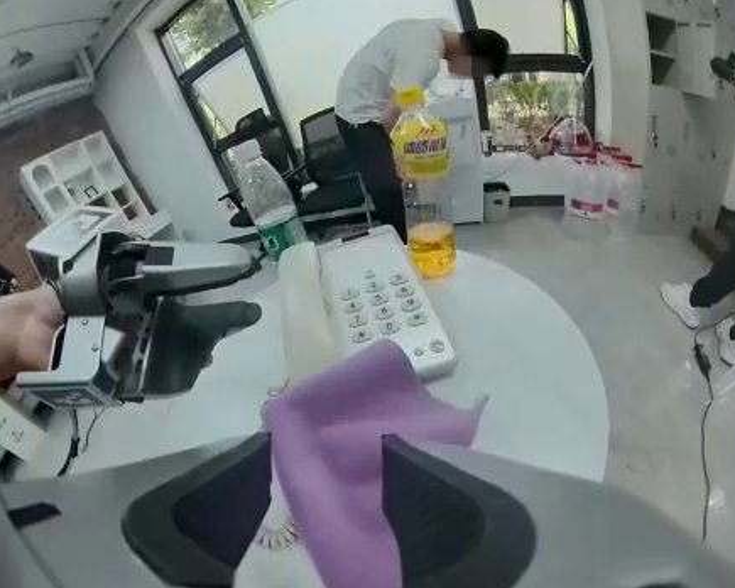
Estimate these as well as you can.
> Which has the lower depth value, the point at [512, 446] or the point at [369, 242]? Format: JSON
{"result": "point at [512, 446]"}
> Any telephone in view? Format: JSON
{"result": true}
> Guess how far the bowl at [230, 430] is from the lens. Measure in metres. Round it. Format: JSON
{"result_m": null}
